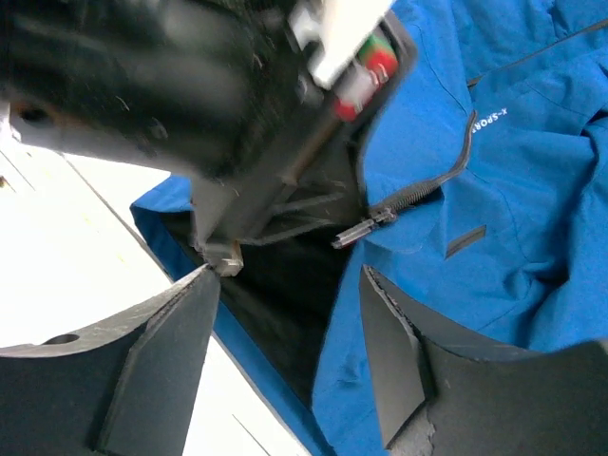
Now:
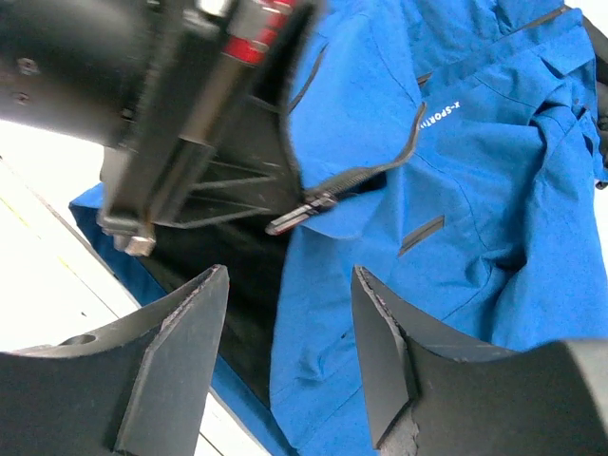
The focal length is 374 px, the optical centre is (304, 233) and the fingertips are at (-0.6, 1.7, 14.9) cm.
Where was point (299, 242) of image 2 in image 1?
[360, 255]
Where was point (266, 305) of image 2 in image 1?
[321, 313]
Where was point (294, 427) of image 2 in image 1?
[331, 427]
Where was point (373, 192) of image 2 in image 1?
[429, 205]
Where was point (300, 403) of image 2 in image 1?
[339, 404]
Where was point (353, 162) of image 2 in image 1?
[412, 176]
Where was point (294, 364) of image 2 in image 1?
[338, 368]
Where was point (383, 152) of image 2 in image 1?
[437, 163]
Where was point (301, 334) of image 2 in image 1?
[349, 340]
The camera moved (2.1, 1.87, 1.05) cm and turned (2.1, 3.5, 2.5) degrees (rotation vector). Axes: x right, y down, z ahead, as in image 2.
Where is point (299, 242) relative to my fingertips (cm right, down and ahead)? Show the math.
In image 1: (360, 255)
Lens distortion: small
Without the rotation = (360, 255) rotated by (-2.1, -3.5, -2.5) degrees = (338, 267)
Shift in x = 338 - 299 = 39 px
Pixels from centre = 338 - 304 = 34 px
Depth = (focal length * move right - pixels from centre * move ahead) / shift = (374 * 2.1 - 34 * 1.05) / 39 = (785.4 - 35.7) / 39 = 749.7 / 39 = 19.2 cm
Right of the camera = (x - centre x) * depth / focal length = (299 - 304) * 19.2 / 374 = -0.3 cm
Down from the camera = (y - centre y) * depth / focal length = (242 - 233) * 19.2 / 374 = 0.5 cm
Offset = (right, down, depth) - fingertips = (-0.3, 0.5, 19.2) - (-0.6, 1.7, 14.9) = (0.3, -1.2, 4.3) cm
Between the fingers? no
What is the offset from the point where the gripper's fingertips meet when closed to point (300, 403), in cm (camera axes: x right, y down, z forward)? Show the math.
In image 1: (339, 404)
Lens distortion: small
Without the rotation = (339, 404) rotated by (-2.1, -3.5, -2.5) degrees = (324, 419)
Shift in x = 324 - 300 = 24 px
Pixels from centre = 324 - 304 = 20 px
Depth = (focal length * move right - pixels from centre * move ahead) / shift = (374 * 2.1 - 20 * 1.05) / 24 = (785.4 - 21) / 24 = 764.4 / 24 = 31.8 cm
Right of the camera: about -0.3 cm
Down from the camera: about 14.6 cm
Offset = (right, down, depth) - fingertips = (-0.3, 14.6, 31.8) - (-0.6, 1.7, 14.9) = (0.3, 12.9, 16.9) cm
Between the fingers? no
